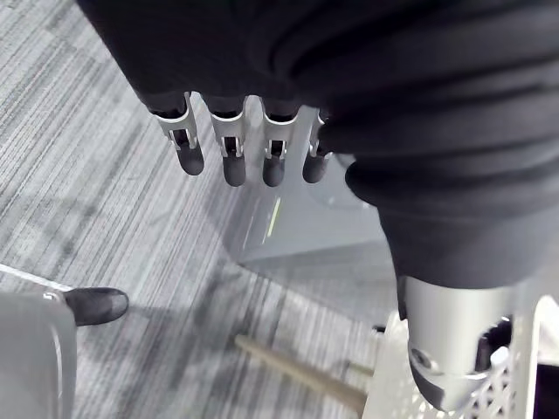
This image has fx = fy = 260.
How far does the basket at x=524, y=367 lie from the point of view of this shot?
It's roughly 188 millimetres from the lens.
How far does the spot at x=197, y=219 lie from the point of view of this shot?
It's roughly 621 millimetres from the lens.
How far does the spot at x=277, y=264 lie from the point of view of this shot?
It's roughly 630 millimetres from the lens.
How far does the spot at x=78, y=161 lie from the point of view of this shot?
It's roughly 539 millimetres from the lens.
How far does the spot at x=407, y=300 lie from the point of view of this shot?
It's roughly 88 millimetres from the lens.
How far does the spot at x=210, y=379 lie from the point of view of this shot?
It's roughly 577 millimetres from the lens.
